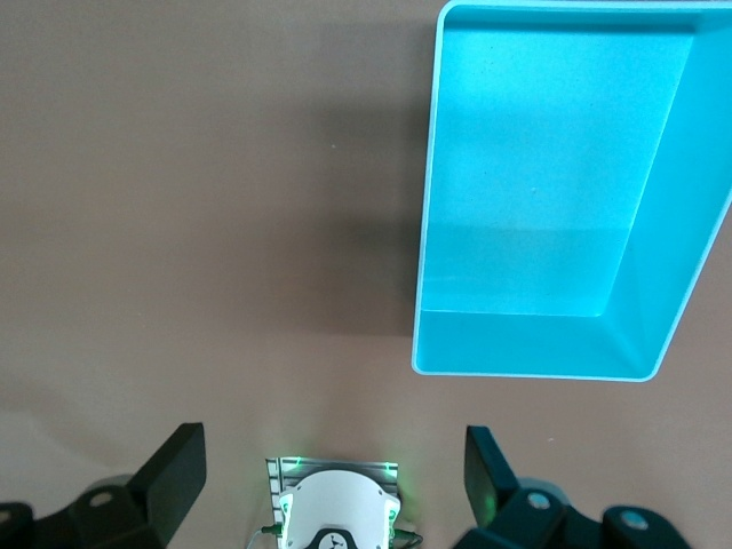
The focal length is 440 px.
(1) What forward advance puts the fingertips level with the bin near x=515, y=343? Report lengths in centimetres. A rough figure will do. Digits only.
Solution: 31
(2) Could you work out how far sideways the hand must move to line up with the bin? Report lengths in centimetres. A rough figure will do. Digits only. Positive means right.
Solution: +17
